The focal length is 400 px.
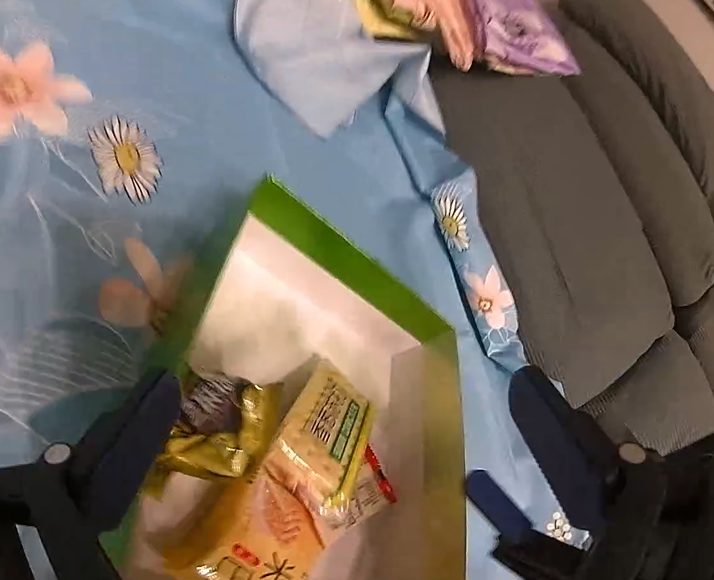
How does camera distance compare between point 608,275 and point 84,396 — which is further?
point 608,275

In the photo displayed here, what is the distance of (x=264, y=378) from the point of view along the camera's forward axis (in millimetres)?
239

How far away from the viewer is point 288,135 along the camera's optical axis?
0.390 m

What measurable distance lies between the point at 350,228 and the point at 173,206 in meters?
0.196

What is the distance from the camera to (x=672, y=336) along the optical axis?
1.776 ft

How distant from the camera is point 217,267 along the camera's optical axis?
17.3 centimetres

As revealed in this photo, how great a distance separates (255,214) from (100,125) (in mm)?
131

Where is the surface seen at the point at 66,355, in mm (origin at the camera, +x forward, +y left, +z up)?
(155, 142, -36)

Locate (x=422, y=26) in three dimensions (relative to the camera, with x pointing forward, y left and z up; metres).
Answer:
(0.450, -0.092, 0.359)

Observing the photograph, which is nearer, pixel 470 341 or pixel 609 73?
pixel 470 341

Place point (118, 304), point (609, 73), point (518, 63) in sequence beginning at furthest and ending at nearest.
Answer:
point (609, 73) → point (518, 63) → point (118, 304)

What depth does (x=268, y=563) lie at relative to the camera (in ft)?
0.493

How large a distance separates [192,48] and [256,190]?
0.231 metres

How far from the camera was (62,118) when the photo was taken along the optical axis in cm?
18.9

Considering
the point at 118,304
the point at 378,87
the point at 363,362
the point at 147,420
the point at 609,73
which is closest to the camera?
the point at 147,420

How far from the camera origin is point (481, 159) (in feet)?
1.770

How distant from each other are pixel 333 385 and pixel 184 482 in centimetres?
11.2

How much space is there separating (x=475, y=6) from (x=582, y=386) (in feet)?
1.980

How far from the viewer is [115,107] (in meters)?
0.227

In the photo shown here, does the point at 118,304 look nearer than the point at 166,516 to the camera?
No

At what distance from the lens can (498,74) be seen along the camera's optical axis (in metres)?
0.556

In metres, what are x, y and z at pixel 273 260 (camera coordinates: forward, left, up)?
(0.268, 0.058, 0.020)

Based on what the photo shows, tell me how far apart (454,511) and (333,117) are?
0.414 metres
